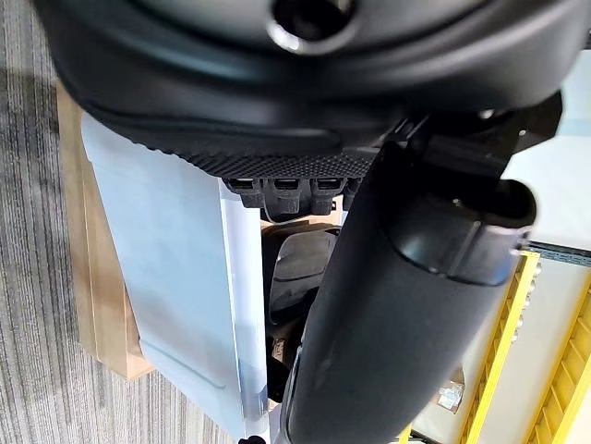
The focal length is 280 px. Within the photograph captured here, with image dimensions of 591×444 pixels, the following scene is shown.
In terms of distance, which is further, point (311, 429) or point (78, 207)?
point (78, 207)

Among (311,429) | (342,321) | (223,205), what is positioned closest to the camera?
(342,321)

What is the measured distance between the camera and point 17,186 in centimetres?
43.1

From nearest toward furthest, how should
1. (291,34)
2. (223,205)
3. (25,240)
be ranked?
(291,34), (223,205), (25,240)

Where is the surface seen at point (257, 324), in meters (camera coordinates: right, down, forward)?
(-0.052, 0.089, 0.282)

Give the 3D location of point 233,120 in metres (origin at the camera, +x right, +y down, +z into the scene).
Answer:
(-0.015, -0.023, 0.055)

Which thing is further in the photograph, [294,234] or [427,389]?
[294,234]

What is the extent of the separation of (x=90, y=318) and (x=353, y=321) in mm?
680

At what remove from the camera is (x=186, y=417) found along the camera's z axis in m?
0.864

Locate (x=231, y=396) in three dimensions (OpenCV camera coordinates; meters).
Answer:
(-0.090, 0.187, 0.328)

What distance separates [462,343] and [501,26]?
6.2cm

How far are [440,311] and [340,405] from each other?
0.044 metres

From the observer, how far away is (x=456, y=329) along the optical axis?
0.209 ft

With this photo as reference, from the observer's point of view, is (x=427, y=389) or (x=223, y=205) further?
(x=223, y=205)

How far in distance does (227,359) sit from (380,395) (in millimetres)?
270

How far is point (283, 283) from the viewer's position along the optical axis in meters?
0.393

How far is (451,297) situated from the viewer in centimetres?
6.0

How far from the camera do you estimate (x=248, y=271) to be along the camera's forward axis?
0.850 ft

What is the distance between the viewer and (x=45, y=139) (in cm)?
44.5

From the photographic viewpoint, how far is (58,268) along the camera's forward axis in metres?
0.499

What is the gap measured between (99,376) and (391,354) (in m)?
0.771

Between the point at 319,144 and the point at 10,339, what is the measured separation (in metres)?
0.679

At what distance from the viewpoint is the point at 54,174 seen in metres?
0.465
